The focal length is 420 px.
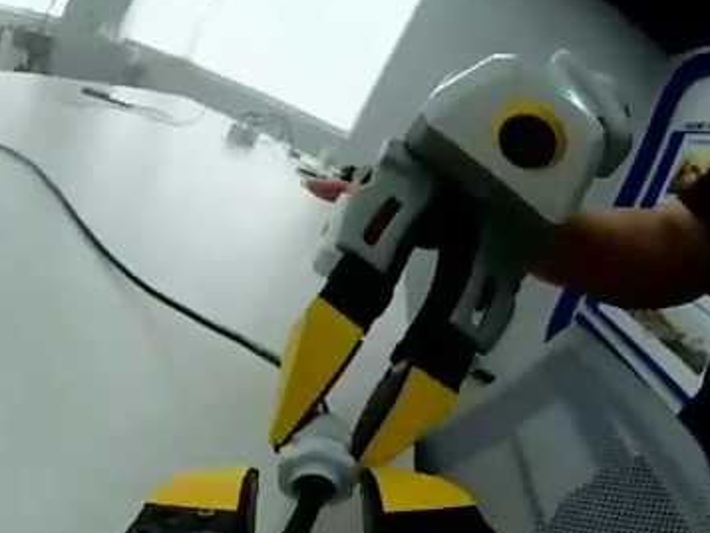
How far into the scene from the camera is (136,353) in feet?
0.84

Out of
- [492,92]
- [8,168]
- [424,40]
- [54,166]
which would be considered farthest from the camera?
[424,40]

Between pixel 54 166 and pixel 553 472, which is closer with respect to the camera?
pixel 553 472

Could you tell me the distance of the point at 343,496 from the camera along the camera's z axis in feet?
0.36

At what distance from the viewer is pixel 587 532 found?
0.609 ft

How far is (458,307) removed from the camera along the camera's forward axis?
0.16 meters

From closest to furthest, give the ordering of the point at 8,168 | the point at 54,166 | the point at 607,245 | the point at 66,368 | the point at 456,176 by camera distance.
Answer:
the point at 456,176 < the point at 66,368 < the point at 607,245 < the point at 8,168 < the point at 54,166

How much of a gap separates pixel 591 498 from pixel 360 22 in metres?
2.51

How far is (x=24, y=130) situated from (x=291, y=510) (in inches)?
25.89

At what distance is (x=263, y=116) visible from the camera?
7.669 ft

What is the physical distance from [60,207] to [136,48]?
101.34 inches

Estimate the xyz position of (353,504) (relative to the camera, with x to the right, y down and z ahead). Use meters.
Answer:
(0.002, 0.149, 0.235)

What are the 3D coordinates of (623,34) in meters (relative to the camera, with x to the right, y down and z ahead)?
(1.770, -1.479, 1.998)

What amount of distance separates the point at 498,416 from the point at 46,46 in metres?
3.17

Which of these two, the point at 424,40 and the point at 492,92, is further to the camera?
the point at 424,40

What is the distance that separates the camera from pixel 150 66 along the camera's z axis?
2274 millimetres

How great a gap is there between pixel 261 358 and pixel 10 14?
3733 mm

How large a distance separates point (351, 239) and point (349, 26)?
2.45m

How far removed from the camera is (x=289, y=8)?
216.1 cm

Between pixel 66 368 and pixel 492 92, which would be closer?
pixel 492 92

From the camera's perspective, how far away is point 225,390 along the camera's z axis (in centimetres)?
27.2

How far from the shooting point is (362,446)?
0.422 ft

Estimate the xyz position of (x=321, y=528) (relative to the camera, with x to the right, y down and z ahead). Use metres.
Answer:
(-0.016, 0.149, 0.207)
